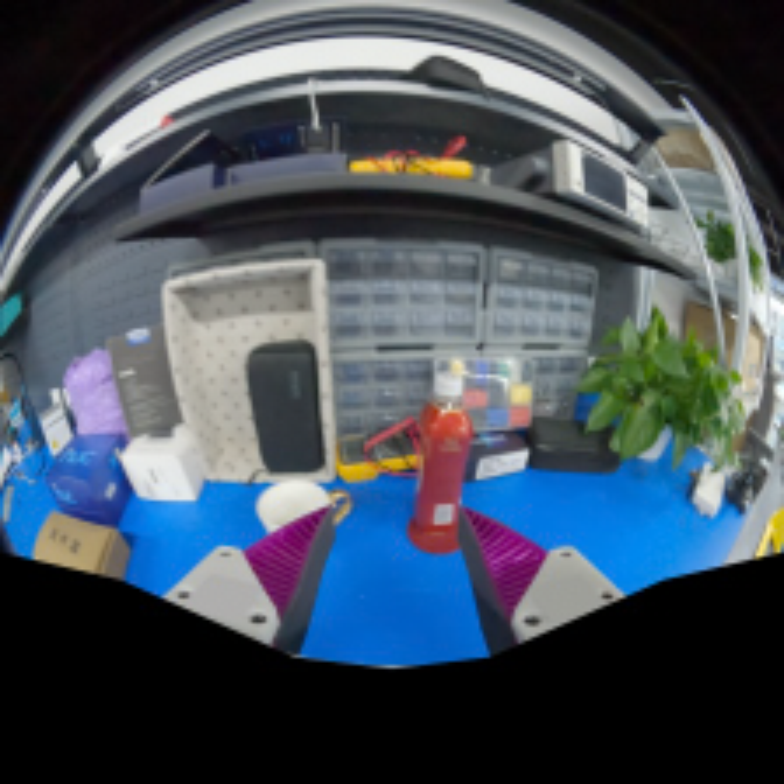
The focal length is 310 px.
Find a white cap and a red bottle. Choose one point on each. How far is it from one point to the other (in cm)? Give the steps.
White cap: at (446, 386), depth ≈ 33.1 cm
Red bottle: at (446, 428), depth ≈ 32.4 cm
Difference in the image plane ≈ 4.5 cm
Depth difference = 33.1 - 32.4 = 0.7 cm
Distance = √(difference in the image plane² + depth difference²) = √(4.5² + 0.7²) = 4.6 cm
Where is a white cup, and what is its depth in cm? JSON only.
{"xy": [278, 505], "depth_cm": 33.8}
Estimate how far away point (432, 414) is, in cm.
33.7
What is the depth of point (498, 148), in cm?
50.7
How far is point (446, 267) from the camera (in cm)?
48.8
